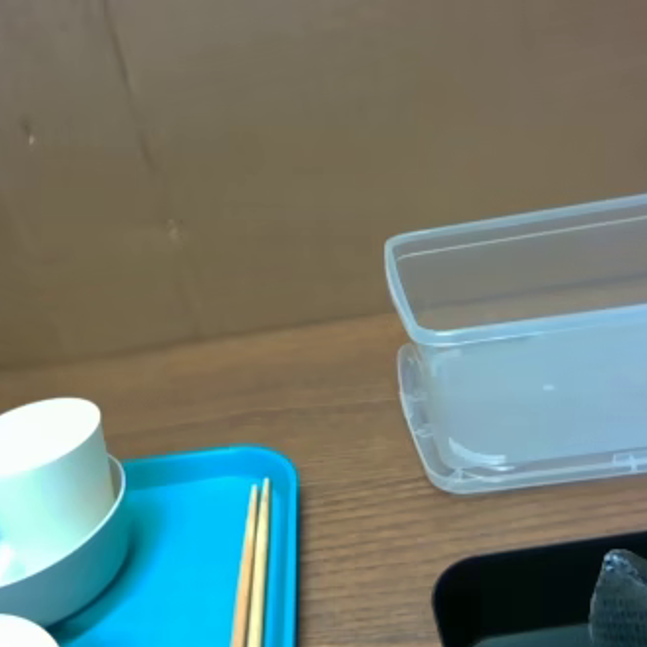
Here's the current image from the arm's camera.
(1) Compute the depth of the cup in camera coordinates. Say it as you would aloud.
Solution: Thirty-four centimetres
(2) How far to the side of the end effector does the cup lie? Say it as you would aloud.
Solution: Left: fourteen centimetres
